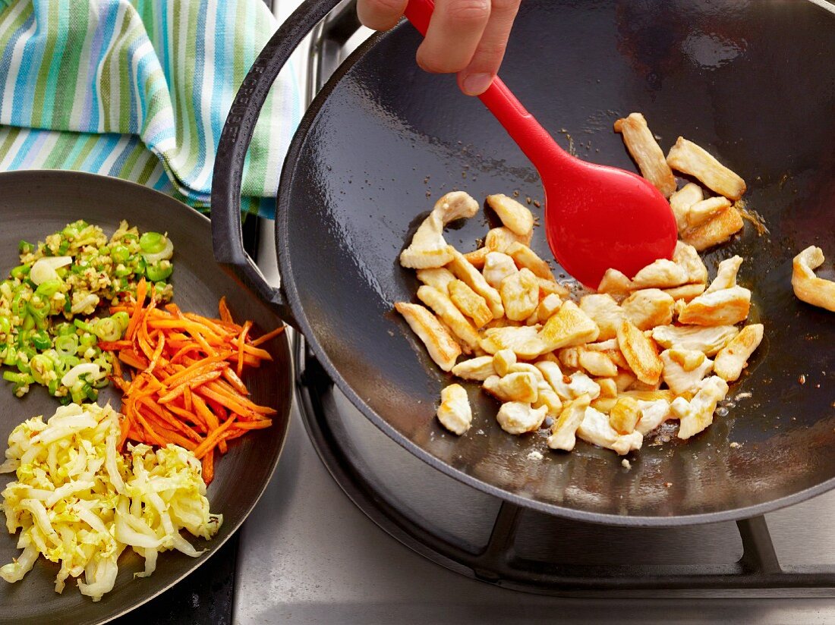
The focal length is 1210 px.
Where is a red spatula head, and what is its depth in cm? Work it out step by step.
Pixel: (604, 220)
Endpoints: (546, 195), (673, 249)
Size in the image = √((673 − 546)² + (249 − 195)²) = 138 px
Real size ≈ 6.8 cm
Depth = focal length × real size ÷ size in the image = 1210 × 6.8 ÷ 138 = 59.6 cm
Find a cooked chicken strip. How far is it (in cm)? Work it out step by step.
Pixel: (704, 168)
Endpoints: (672, 147), (743, 193)
Size in the image = √((743 − 672)² + (193 − 147)²) = 85 px
Real size ≈ 4.3 cm
Depth = focal length × real size ÷ size in the image = 1210 × 4.3 ÷ 85 = 61.2 cm
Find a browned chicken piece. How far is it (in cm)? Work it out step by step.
Pixel: (694, 337)
Endpoints: (652, 336), (735, 335)
Size in the image = √((735 − 652)² + (336 − 335)²) = 83 px
Real size ≈ 3.9 cm
Depth = focal length × real size ÷ size in the image = 1210 × 3.9 ÷ 83 = 56.9 cm
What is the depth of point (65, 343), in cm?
59.7
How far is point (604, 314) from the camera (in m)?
0.583
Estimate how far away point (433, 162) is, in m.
0.604
